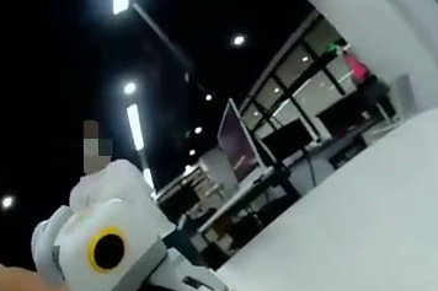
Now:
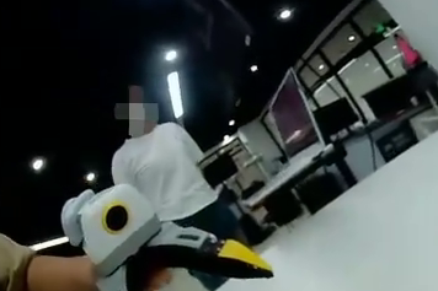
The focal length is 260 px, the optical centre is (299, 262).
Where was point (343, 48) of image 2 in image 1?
[297, 70]
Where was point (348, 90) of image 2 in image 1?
[303, 111]
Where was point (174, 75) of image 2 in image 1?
[133, 107]
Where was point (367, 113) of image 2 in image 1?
[321, 132]
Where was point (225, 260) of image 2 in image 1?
moved
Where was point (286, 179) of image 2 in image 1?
[231, 203]
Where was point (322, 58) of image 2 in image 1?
[277, 81]
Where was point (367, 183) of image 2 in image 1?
[307, 199]
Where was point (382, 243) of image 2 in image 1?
[309, 249]
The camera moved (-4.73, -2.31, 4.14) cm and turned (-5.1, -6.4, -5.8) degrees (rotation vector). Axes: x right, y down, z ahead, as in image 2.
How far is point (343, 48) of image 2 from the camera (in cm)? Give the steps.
In image 1: (297, 70)
Lens distortion: too large to triangulate
Depth by eye ≈ 245.8 cm
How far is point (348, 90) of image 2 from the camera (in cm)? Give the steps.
In image 1: (303, 111)
Lens distortion: too large to triangulate
Depth by eye ≈ 295.6 cm
